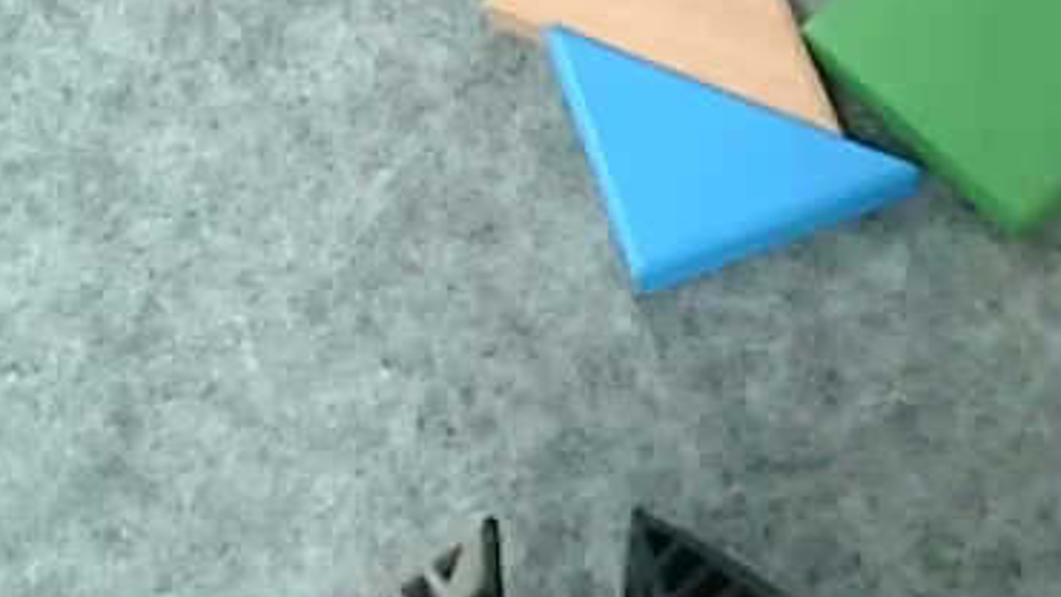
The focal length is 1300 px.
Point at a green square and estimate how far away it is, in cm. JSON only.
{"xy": [1036, 15], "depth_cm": 14.4}
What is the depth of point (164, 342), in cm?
16.4
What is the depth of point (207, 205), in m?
0.168
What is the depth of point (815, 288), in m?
0.150
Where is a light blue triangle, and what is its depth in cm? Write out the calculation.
Position in the image: (718, 179)
Edge pixels: (663, 284), (736, 97)
Span in pixels = √((736 − 663)² + (284 − 97)²) = 201 px
Physical span ≈ 2.3 cm
Depth = focal length × physical span / span in pixels = 1300 × 2.3 / 201 = 14.9 cm
